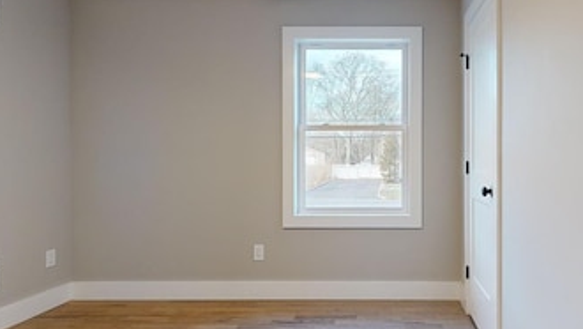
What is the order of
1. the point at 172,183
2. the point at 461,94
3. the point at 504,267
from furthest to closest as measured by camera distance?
1. the point at 172,183
2. the point at 461,94
3. the point at 504,267

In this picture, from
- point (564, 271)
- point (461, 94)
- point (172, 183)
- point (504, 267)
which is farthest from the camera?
point (172, 183)

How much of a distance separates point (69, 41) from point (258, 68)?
4.78ft

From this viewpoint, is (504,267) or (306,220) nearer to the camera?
(504,267)

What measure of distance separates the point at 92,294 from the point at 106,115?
1360 millimetres

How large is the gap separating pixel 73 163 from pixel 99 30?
3.38 feet

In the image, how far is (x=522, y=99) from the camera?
1.73m

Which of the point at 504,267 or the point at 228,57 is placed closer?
the point at 504,267

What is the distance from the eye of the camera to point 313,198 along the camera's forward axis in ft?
11.9

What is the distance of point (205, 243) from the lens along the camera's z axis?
12.2ft

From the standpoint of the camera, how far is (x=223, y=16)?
11.9 ft

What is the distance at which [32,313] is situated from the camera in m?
3.58

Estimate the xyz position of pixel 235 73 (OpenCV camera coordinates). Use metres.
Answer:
(-0.38, -0.69, 3.62)

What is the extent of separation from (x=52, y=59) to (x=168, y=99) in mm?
841

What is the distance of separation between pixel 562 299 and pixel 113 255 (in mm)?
3336

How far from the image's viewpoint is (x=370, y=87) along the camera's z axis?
3.49 metres

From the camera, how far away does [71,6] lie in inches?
153

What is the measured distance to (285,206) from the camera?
3.56m

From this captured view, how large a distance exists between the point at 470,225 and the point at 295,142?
1.45m

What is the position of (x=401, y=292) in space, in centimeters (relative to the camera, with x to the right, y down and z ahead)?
(85, 96, 336)

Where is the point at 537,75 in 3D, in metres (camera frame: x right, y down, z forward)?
(0.91, -0.33, 1.54)

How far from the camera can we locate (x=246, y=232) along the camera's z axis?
3643 mm

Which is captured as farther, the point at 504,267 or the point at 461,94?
the point at 461,94
